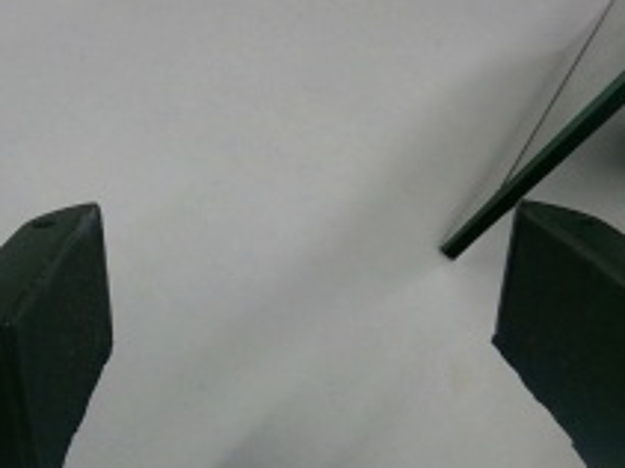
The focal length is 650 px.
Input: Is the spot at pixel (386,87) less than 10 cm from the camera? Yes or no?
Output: No
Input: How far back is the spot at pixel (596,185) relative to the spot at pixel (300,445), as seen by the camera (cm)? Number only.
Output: 9.4
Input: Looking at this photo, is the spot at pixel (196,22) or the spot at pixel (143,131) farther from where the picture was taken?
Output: spot at pixel (196,22)
